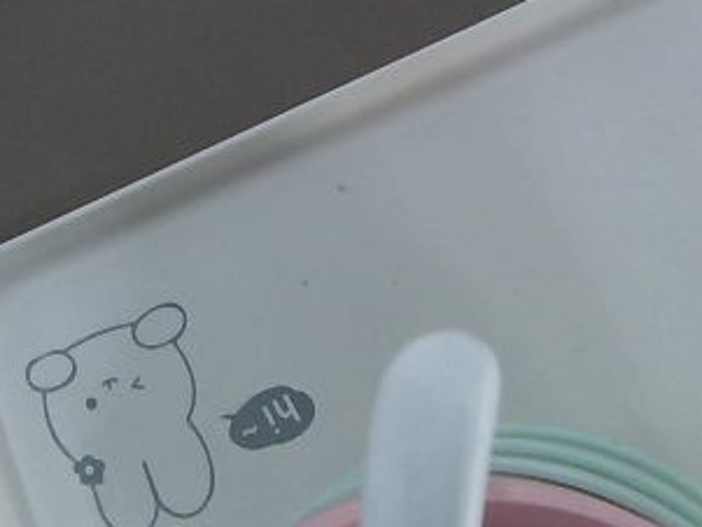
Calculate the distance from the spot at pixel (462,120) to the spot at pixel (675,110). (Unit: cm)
5.7 cm.
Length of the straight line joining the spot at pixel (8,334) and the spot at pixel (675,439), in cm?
20.6 cm.
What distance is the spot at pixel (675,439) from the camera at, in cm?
29.4 cm.
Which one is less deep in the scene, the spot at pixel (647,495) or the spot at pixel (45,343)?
The spot at pixel (647,495).
